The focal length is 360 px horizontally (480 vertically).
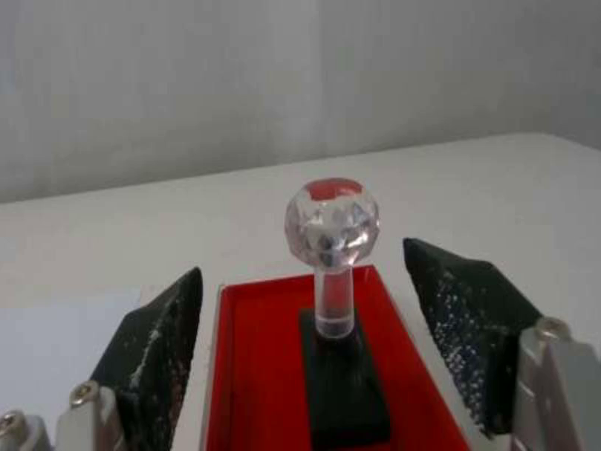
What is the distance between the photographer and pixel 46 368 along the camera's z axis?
169 mm

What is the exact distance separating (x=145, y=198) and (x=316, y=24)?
0.214m

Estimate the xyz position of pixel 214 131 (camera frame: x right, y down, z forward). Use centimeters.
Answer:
(-9.4, -7.6, 38.5)

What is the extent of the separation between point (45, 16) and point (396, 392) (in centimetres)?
39.4

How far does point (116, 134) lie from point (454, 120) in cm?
37.6

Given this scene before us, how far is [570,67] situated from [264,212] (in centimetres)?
38.3

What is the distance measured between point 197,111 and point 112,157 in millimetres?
99

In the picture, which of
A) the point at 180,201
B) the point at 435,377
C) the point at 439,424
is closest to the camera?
the point at 439,424

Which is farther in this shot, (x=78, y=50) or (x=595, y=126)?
(x=595, y=126)

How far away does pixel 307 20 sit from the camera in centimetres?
36.7

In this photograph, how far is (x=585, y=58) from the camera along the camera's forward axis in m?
0.422

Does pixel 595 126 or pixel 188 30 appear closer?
pixel 188 30

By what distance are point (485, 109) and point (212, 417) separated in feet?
1.358

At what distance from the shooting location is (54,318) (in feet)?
0.655

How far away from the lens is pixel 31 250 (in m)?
0.265

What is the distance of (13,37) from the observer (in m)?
0.331

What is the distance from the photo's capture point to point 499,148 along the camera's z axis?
378 millimetres

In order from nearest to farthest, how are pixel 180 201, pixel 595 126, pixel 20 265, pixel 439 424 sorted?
pixel 439 424, pixel 20 265, pixel 180 201, pixel 595 126

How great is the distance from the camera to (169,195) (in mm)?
339

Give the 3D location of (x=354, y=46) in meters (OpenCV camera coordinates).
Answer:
(0.056, -0.142, 0.381)

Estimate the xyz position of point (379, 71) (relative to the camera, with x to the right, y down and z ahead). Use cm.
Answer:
(8.4, -12.5, 39.3)

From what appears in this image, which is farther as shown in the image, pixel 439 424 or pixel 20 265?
pixel 20 265

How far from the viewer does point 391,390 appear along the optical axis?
0.443 feet
